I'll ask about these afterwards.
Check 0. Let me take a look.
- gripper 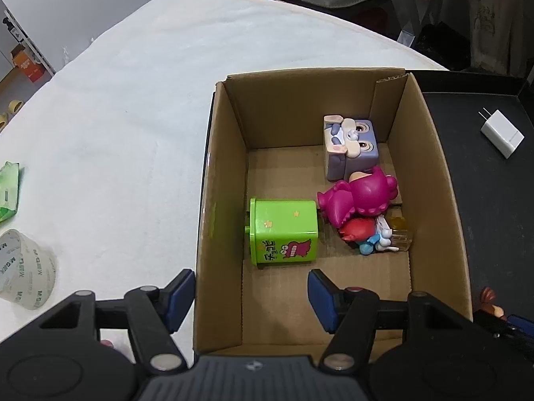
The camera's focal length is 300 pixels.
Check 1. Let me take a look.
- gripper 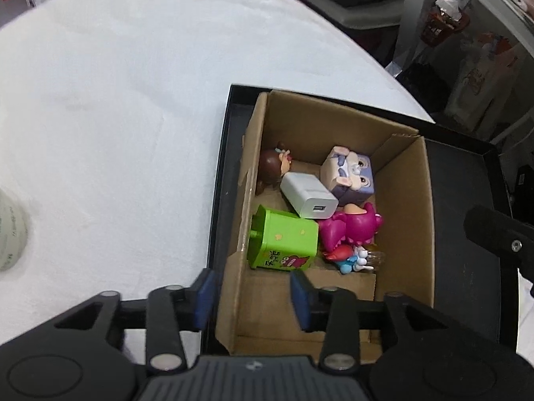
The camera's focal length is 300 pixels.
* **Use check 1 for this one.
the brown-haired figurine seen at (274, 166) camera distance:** 26 cm
